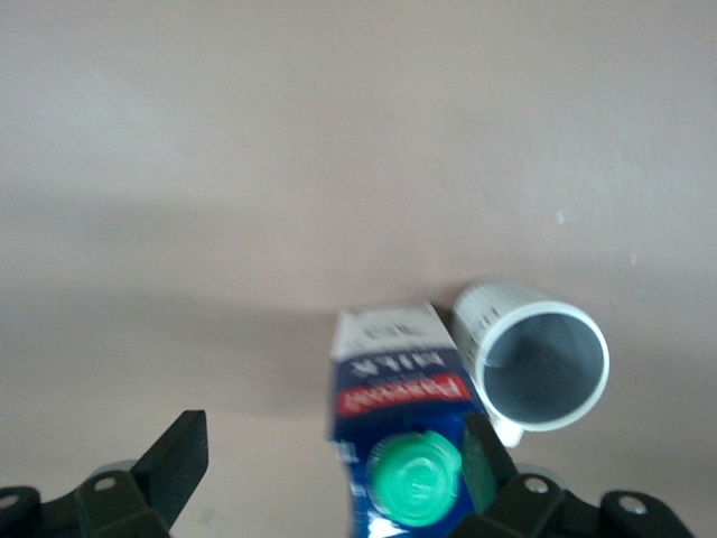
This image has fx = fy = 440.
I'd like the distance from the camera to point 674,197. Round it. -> 34 centimeters
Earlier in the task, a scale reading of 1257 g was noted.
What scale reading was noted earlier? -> 1257 g
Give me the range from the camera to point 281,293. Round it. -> 35 centimeters
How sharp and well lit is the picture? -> The picture is a little soft and rather dim, with faint shadows on the pale surface.
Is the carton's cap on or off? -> The cap is on the carton.
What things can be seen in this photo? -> A blue and white carton with a green cap, a white mug and two black gripper fingers are in view on a plain pale surface.
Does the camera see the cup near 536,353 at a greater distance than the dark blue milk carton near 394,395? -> Yes
